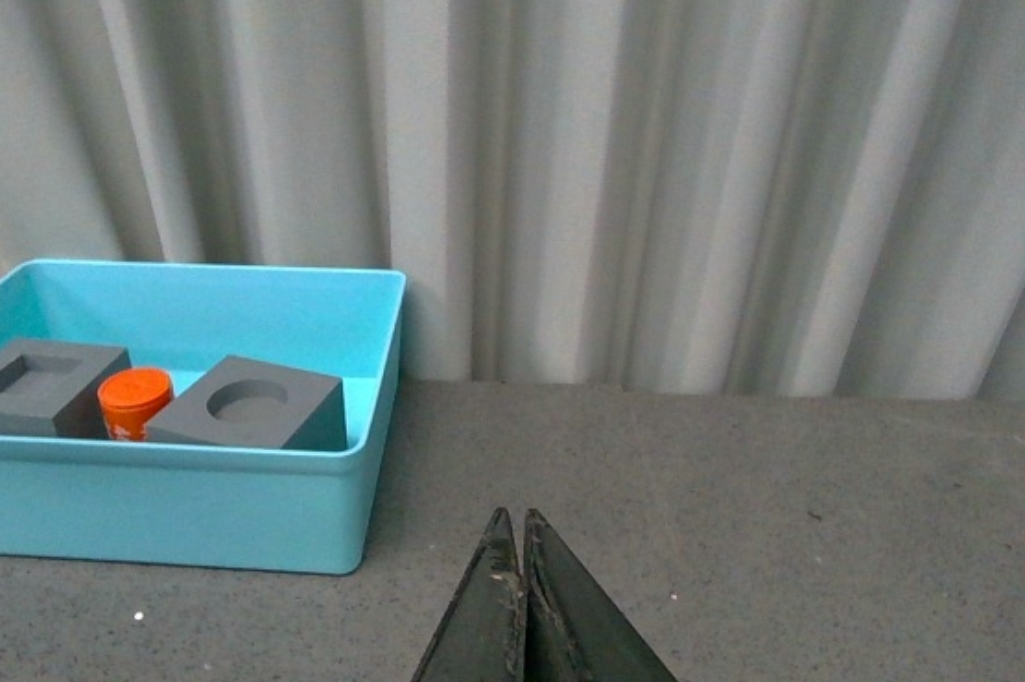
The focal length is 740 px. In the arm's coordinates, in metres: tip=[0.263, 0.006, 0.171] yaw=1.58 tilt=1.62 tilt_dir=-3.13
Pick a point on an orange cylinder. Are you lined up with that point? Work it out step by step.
Orange cylinder: at (133, 395)
Spot straight below the gripper: below the image
Error right in the image ≈ -0.204 m
Error up in the image ≈ 0.323 m
Image right, in the arm's axes = (cos(yaw), sin(yaw)) = (cos(1.58), sin(1.58)) = (-0.009, 1.000)
Image up, in the arm's axes = (-sin(yaw), cos(yaw)) = (-1.000, -0.009)
Move = error right × image right + error up × image up = -0.204 × (-0.009, 1.000) + 0.323 × (-1.000, -0.009) = (-0.321, -0.207) m
Goal = tip + move = (0.263, 0.006) + (-0.321, -0.207) = (-0.058, -0.201) m
Length of the move = √((-0.321)² + (-0.207)²) = 0.382 m
Lined up (within 0.02 m)? 0.382 ≥ 0.02, so no
